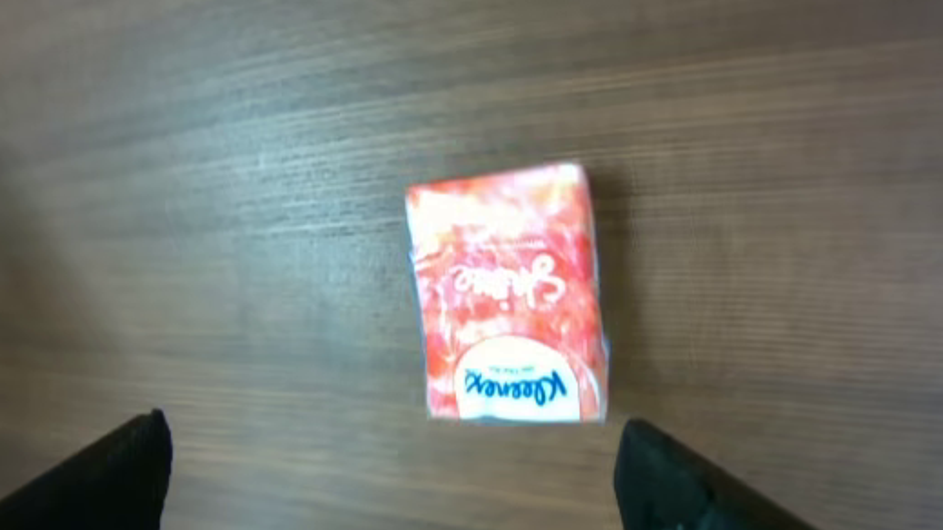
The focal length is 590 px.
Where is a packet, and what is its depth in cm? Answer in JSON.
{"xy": [500, 224], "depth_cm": 17.2}
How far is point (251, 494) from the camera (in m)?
0.233
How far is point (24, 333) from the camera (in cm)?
27.8
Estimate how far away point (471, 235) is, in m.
0.175
